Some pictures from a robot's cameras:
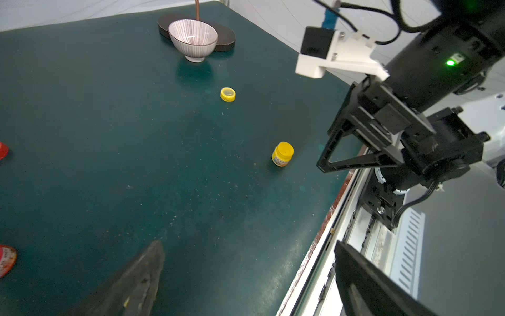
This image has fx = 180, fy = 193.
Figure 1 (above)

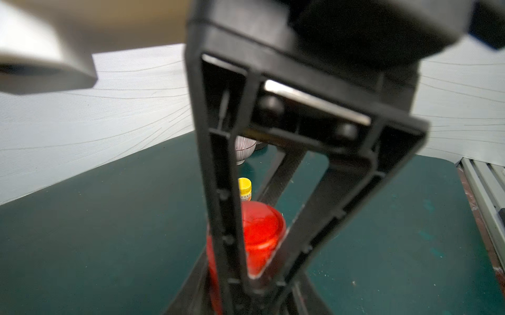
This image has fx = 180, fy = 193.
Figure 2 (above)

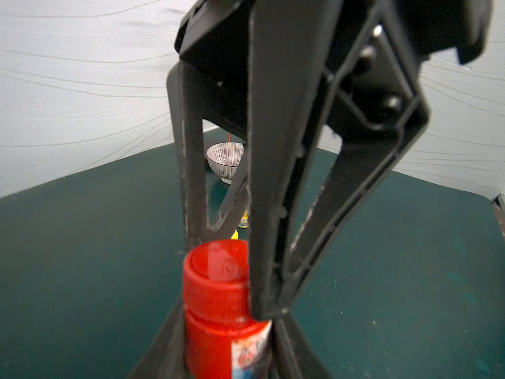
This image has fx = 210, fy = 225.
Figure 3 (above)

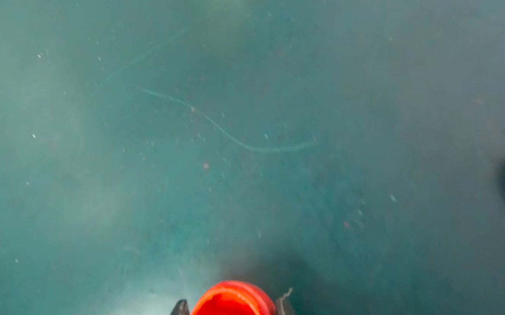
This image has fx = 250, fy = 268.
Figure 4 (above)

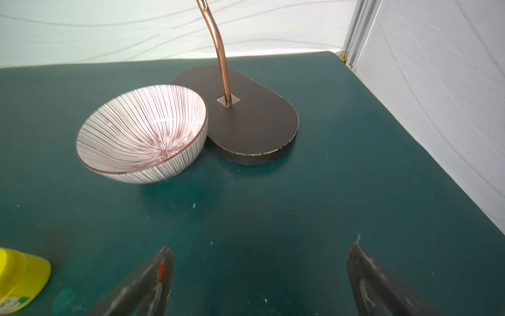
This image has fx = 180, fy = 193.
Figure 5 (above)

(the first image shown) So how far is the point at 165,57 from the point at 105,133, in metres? 0.233
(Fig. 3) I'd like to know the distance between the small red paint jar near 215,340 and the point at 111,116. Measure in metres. 0.537
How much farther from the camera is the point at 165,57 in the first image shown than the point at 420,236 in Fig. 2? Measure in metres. 0.157
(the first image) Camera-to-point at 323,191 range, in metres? 0.320
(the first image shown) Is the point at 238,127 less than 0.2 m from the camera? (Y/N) N
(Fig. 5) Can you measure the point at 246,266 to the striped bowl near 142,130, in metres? 0.183
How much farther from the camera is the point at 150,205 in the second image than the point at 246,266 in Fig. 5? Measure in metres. 0.180
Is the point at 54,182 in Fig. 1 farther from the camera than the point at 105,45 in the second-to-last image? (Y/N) Y
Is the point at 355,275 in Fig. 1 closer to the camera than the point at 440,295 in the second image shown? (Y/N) Y
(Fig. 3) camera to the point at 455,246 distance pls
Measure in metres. 0.367
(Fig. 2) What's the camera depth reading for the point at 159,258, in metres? 0.249
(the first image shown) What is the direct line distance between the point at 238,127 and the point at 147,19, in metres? 0.441
